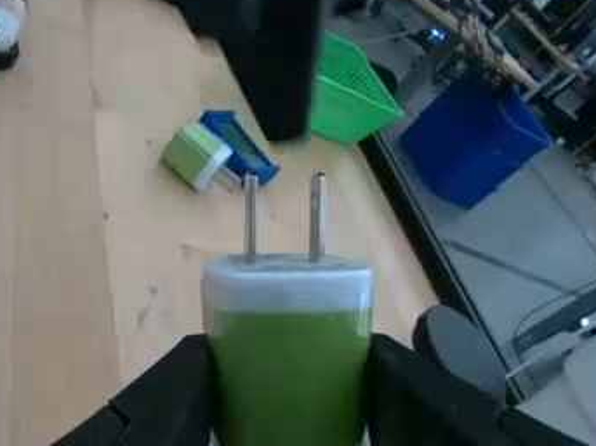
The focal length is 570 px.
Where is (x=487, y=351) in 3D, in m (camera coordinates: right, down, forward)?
(0.080, 0.056, 0.249)

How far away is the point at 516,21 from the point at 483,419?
17.246 feet

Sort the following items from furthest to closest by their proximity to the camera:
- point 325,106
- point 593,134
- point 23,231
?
point 593,134
point 325,106
point 23,231

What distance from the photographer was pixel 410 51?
4280 millimetres

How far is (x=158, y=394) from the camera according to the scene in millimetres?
75

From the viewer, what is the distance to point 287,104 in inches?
6.87

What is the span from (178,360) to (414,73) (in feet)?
9.965

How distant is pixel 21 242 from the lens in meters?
0.249

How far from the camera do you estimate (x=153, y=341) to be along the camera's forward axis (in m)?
0.263

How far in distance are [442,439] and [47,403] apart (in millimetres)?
185

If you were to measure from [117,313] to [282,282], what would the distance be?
0.186m

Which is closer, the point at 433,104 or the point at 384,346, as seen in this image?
the point at 384,346

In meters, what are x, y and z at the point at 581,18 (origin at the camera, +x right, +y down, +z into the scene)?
(2.339, -1.703, 5.133)

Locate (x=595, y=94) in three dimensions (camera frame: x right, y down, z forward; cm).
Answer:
(255.1, -110.3, 530.2)

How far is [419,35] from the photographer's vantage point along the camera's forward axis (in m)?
4.493

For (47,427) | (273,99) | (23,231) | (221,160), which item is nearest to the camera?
(273,99)

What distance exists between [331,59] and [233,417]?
54.0 centimetres

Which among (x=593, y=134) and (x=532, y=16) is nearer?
(x=532, y=16)

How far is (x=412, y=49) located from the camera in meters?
4.343

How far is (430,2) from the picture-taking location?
2.369 m

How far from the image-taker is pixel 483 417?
7.1cm

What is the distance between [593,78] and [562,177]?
37.90 inches
